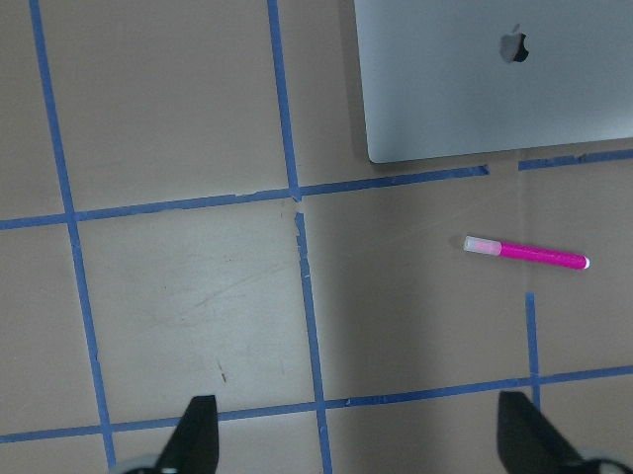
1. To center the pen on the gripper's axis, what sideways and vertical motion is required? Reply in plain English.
Needs 8.1 in to the right and 0.3 in up to point at the pen.
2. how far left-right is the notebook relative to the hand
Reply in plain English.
For the notebook: 6.5 in to the right.
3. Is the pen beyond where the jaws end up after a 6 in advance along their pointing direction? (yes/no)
Yes.
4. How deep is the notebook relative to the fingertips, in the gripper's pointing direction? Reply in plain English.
Still 12.8 in.
